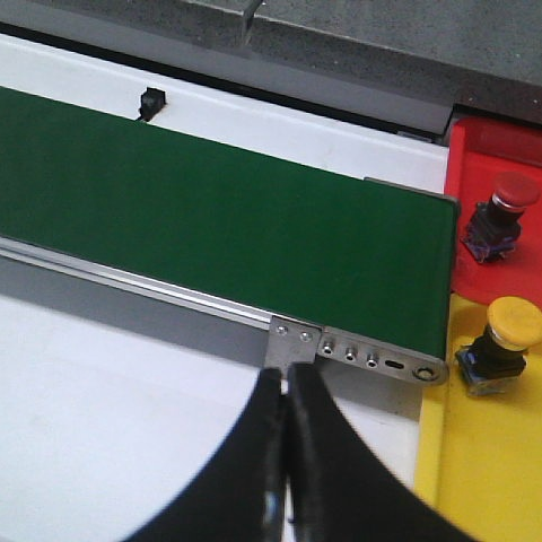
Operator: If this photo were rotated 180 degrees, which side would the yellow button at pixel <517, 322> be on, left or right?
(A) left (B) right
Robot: (A) left
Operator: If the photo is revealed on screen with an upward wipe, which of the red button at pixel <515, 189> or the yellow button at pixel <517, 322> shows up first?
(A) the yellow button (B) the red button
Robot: (A) the yellow button
